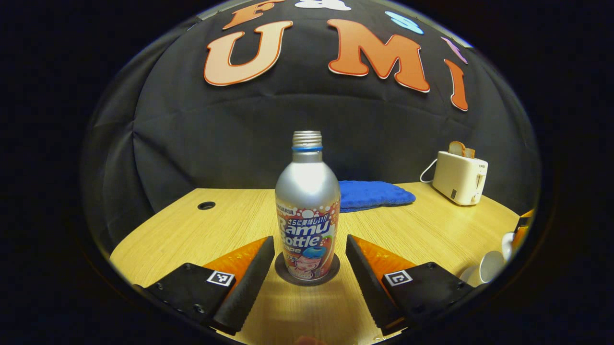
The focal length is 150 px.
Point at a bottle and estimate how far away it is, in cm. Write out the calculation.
Location: (308, 192)
Edges: (276, 205), (339, 205)
Size in pixels = 339 - 276 = 63 px
Real size ≈ 5.0 cm
Distance = focal length · real size / size in pixels = 150 · 5.0 / 63 = 11.9 cm
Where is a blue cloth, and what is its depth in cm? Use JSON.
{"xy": [365, 194], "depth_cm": 34.2}
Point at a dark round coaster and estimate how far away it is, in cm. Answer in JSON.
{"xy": [280, 265], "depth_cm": 16.6}
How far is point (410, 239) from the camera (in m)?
0.200
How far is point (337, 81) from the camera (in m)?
0.328
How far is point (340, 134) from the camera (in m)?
0.400
